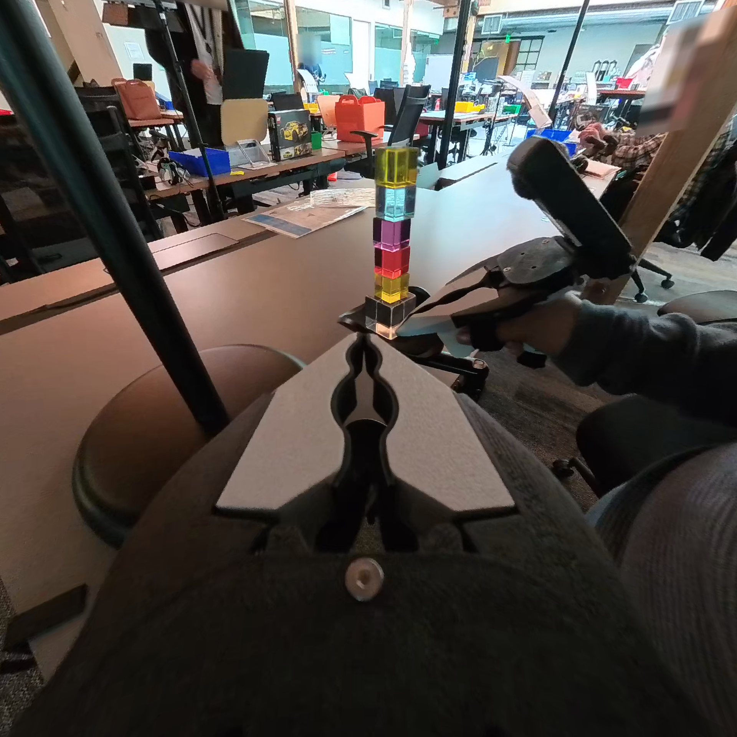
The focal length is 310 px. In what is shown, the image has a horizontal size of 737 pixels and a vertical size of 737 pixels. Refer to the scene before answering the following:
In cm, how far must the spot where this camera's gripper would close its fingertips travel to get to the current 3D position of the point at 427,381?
5.7

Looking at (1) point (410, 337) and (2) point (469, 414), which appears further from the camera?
(1) point (410, 337)

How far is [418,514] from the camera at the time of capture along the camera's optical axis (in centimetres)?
6.9

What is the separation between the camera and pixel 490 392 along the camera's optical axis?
1508 mm

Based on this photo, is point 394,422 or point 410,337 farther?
point 410,337

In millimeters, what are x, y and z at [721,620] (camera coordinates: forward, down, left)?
(148, 121, -169)

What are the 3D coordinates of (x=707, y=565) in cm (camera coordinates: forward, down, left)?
(16.2, 10.3, -17.8)

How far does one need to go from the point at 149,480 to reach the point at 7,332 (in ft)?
1.40

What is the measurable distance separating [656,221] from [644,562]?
2.12 meters

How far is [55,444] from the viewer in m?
0.32

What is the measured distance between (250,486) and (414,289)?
12.41 inches

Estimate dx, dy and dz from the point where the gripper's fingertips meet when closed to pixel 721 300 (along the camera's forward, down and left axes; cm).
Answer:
(48.2, -12.4, -72.4)

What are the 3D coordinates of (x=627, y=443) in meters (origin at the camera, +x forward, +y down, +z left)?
(0.651, 0.159, -0.546)

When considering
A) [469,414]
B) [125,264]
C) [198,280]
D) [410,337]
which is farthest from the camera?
[198,280]

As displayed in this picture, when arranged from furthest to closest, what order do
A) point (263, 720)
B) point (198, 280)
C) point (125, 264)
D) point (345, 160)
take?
point (345, 160)
point (198, 280)
point (125, 264)
point (263, 720)

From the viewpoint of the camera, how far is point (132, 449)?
0.930 ft

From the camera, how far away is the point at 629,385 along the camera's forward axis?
268mm

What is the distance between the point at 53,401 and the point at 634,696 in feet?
1.70

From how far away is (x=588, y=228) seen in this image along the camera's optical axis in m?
0.22

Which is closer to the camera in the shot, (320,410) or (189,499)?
(189,499)

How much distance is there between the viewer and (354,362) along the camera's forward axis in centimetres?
11.6

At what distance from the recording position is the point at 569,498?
0.07m

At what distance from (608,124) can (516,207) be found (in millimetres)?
3914

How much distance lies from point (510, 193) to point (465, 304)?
1075mm

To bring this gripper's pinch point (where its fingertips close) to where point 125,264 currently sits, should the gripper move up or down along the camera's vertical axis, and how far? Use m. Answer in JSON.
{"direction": "up", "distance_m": 0.052}

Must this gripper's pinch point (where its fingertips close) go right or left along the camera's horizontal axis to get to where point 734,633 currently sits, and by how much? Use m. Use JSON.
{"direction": "right", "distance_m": 0.169}

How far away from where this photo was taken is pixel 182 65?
157.2cm
